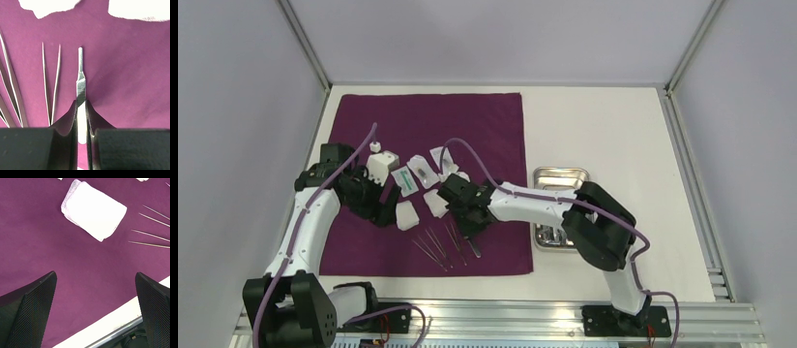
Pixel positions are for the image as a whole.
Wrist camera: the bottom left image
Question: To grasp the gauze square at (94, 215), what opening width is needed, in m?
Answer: Around 0.05 metres, I'd say.

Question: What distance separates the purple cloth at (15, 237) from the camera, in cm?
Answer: The purple cloth at (15, 237) sits about 22 centimetres away.

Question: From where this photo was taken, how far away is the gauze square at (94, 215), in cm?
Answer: 21 centimetres from the camera.

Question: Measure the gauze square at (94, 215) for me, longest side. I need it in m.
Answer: I'd guess 0.08 metres.

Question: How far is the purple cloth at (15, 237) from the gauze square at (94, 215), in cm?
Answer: Roughly 12 centimetres in a straight line.

